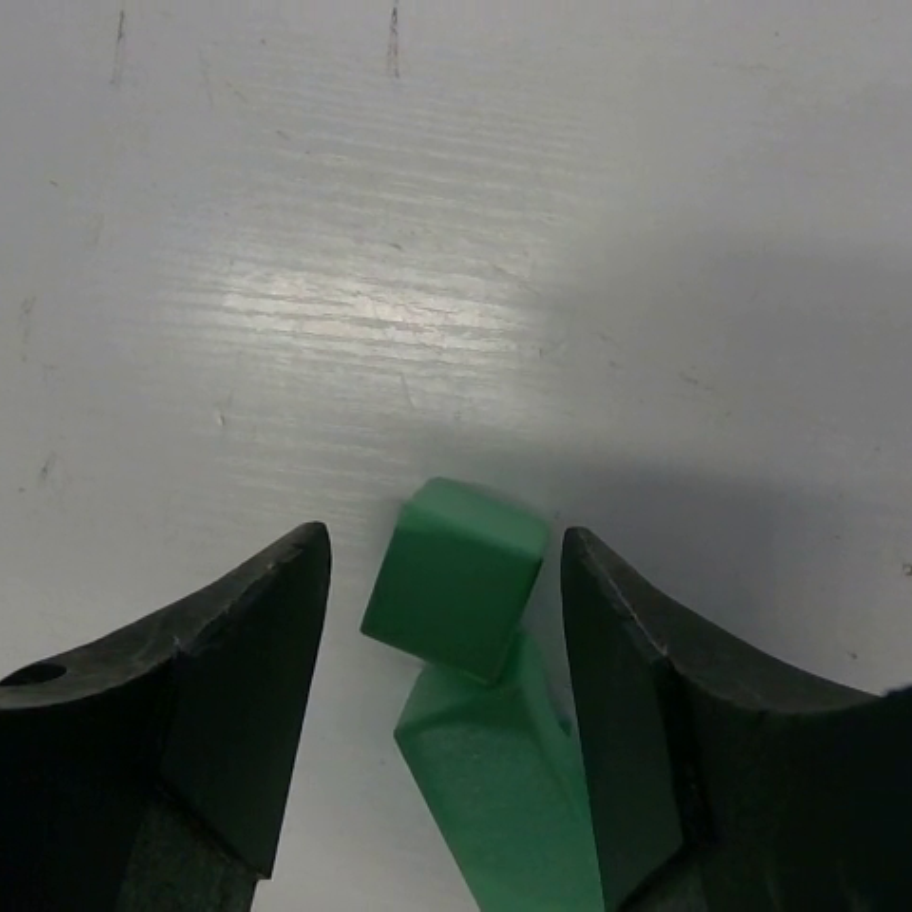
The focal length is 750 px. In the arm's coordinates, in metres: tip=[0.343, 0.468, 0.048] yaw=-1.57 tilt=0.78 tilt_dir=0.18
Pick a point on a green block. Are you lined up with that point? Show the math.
Green block: pixel (455, 580)
Where the gripper would land if it went straight down: (441, 546)
Gap right in the image ≈ 0.004 m
Gap up in the image ≈ -0.005 m
Image right, in the arm's axes = (cos(yaw), sin(yaw)) = (cos(-1.57), sin(-1.57)) = (0.001, -1.000)
Image up, in the arm's axes = (-sin(yaw), cos(yaw)) = (1.000, 0.001)
Move = gap right · image right + gap up · image up = 0.004 · (0.001, -1.000) + (-0.005) · (1.000, 0.001) = (-0.005, -0.004) m
Target = tip + move = (0.343, 0.468) + (-0.005, -0.004) = (0.338, 0.464) m
Distance to move = √((-0.005)² + (-0.004)²) = 0.006 m
Lined up (within 0.02 m)? 0.006 < 0.02, so yes
